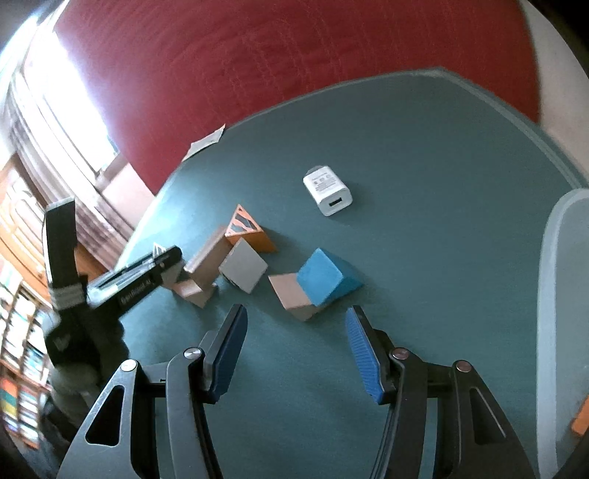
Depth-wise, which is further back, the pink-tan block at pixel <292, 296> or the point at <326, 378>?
the pink-tan block at pixel <292, 296>

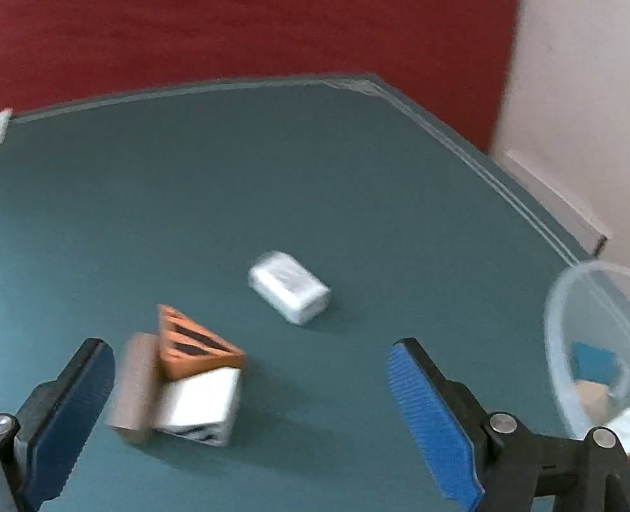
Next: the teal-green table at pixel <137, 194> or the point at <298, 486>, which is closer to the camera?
the point at <298, 486>

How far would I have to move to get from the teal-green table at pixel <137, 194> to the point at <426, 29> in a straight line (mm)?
725mm

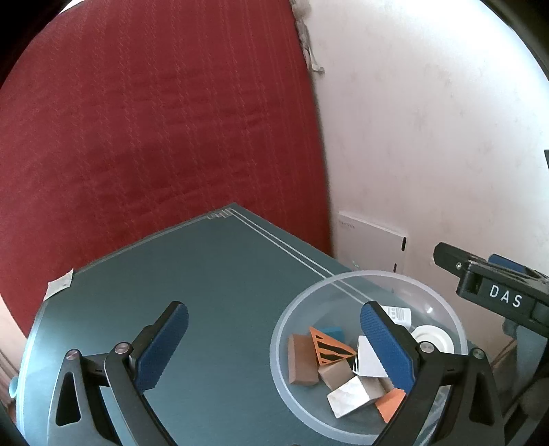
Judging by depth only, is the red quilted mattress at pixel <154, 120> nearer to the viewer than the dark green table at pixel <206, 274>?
no

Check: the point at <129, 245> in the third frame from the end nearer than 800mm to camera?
yes

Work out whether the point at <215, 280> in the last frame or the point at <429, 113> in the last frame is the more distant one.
the point at <429, 113> in the last frame

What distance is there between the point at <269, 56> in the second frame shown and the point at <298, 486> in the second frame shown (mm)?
679mm

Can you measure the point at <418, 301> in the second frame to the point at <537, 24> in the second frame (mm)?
954mm

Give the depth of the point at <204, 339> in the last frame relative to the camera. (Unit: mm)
247mm

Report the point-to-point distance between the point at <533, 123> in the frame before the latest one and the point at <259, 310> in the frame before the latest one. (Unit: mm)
1001mm

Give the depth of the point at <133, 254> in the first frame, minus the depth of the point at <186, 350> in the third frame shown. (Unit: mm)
119mm

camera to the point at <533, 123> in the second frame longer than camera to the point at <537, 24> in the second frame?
yes

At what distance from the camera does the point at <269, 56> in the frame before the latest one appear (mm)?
655mm

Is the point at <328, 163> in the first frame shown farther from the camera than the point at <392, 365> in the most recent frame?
yes

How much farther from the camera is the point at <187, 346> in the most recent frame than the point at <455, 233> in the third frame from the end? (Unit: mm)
104mm

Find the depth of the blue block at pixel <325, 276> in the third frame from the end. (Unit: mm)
134mm

